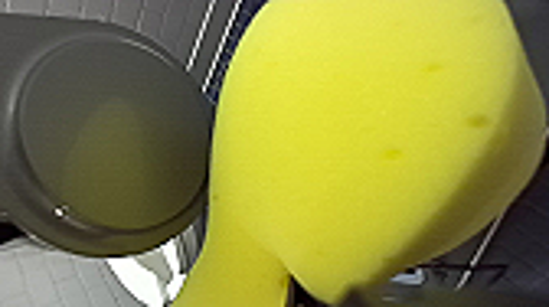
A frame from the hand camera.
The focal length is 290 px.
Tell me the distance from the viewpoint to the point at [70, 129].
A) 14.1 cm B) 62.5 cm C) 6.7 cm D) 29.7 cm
A
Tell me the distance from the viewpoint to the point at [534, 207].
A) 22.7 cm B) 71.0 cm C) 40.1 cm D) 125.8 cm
C
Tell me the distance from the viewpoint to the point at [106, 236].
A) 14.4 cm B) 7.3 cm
A
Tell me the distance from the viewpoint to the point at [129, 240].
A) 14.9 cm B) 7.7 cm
A
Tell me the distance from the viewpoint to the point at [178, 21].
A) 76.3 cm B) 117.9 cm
B
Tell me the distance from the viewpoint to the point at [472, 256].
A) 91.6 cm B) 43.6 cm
B
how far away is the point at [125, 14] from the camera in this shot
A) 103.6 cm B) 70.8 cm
A
